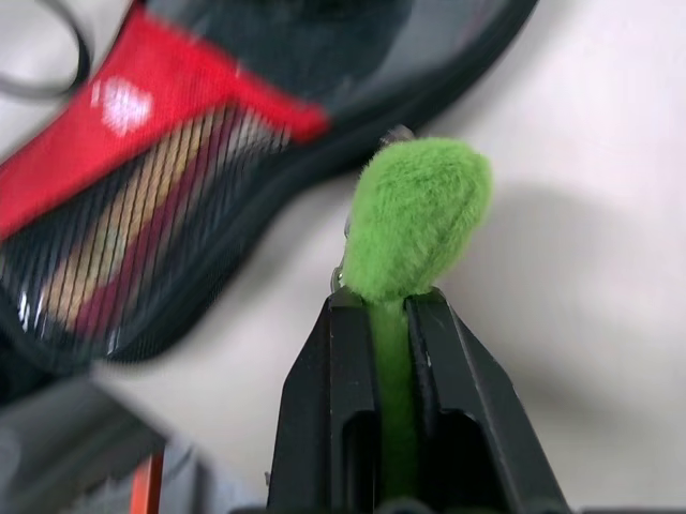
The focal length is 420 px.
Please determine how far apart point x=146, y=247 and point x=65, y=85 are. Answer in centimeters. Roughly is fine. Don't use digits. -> Thirteen centimetres
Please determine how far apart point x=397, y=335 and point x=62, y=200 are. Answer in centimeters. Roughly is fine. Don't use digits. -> Fifteen centimetres
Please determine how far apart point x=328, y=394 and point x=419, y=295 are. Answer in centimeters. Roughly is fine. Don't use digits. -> Three centimetres
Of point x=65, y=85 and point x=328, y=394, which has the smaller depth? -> Point x=328, y=394
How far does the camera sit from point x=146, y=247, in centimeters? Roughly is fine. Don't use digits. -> Fifteen centimetres
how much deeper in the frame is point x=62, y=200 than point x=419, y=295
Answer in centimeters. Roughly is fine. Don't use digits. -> Eight centimetres
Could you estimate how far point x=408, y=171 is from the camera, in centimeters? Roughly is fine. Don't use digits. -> Nine centimetres
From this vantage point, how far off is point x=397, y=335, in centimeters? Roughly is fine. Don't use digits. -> Eight centimetres
